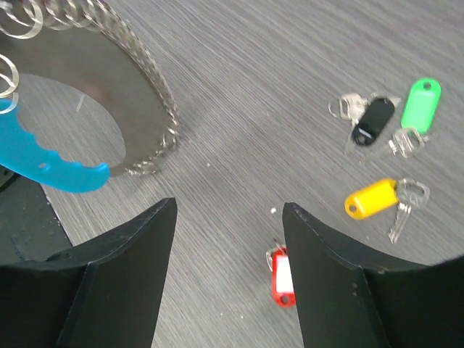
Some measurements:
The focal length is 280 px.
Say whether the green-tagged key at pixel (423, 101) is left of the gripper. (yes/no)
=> no
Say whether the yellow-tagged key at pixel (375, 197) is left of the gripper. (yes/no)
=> no
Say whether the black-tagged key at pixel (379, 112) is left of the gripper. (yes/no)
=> no
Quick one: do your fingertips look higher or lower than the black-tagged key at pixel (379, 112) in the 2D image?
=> The fingertips are lower in the 2D image.
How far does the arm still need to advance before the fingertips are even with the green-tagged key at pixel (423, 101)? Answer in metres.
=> Still 0.117 metres.
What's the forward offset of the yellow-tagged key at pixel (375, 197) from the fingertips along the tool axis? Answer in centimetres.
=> I'd say 5.4 centimetres.
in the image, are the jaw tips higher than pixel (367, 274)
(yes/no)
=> Yes.
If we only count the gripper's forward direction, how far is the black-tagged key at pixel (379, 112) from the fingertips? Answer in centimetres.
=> Around 11.9 centimetres to go.
